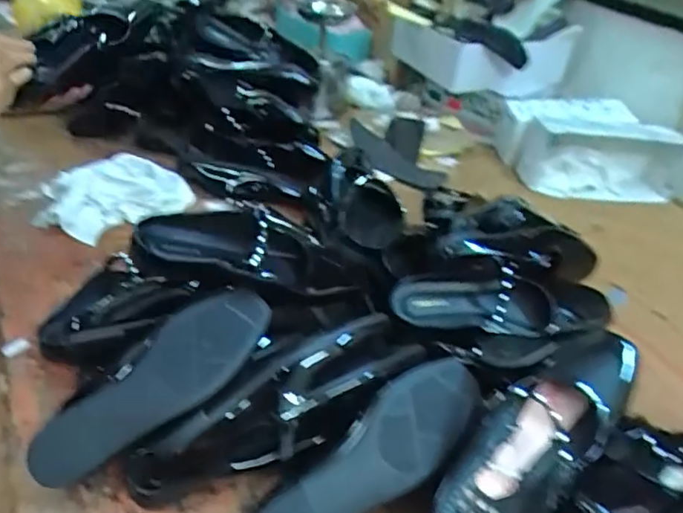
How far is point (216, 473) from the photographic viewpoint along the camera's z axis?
0.502m

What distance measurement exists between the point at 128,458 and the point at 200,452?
0.070 m

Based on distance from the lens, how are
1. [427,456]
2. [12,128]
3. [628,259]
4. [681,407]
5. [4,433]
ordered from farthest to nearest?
[12,128] > [628,259] > [681,407] > [4,433] > [427,456]

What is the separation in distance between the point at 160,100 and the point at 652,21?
0.990 m

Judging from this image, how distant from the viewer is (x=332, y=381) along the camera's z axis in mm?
509

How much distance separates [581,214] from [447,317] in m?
0.528

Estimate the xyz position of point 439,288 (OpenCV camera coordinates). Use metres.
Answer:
(0.112, 0.036, 0.645)

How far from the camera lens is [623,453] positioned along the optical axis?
52.7 cm

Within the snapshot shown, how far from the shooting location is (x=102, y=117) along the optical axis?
40.78 inches

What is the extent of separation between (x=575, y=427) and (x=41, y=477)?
1.504 ft

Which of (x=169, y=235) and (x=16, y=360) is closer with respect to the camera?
(x=169, y=235)

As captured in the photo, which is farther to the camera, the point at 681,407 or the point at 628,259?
the point at 628,259

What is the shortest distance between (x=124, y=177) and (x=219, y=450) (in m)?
0.507

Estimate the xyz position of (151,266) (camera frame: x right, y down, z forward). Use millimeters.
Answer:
(-169, 9, 492)

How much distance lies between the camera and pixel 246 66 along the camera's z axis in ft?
3.266

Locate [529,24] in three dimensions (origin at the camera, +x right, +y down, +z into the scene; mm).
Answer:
(413, -510, 1246)

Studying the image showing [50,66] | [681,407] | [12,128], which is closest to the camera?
[681,407]

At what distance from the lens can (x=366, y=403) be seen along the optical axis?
0.508 meters

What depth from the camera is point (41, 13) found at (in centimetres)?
119.9

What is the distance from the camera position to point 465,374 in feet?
1.717

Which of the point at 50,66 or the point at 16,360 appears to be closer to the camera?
the point at 16,360

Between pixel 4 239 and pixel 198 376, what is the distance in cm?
47.2

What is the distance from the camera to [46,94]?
0.731 meters
